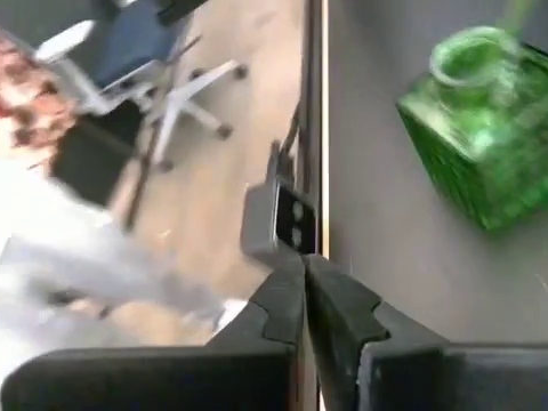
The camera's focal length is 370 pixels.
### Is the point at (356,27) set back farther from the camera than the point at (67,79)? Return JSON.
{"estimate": false}

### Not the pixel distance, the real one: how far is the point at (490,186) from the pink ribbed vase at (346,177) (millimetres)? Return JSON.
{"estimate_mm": null}

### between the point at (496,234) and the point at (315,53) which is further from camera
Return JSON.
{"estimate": "point at (315,53)"}

